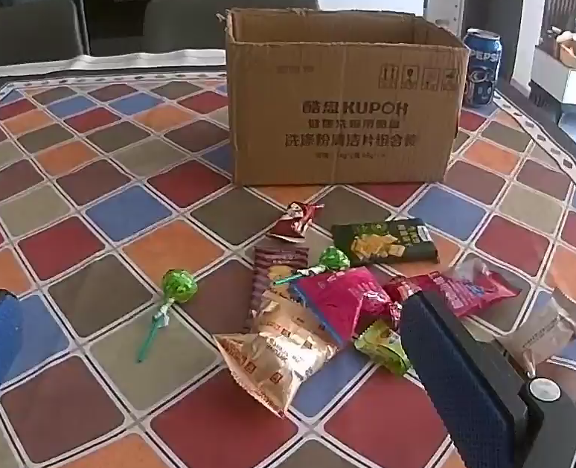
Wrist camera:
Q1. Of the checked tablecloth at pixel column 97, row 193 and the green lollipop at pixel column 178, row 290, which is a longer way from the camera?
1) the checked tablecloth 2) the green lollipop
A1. 1

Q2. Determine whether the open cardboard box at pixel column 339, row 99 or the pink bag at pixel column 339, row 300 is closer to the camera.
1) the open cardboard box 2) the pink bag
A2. 2

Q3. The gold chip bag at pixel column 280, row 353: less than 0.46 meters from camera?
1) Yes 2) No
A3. 1

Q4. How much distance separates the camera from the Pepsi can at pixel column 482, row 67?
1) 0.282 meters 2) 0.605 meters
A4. 2

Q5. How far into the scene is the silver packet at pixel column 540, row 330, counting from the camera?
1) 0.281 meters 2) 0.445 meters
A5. 1

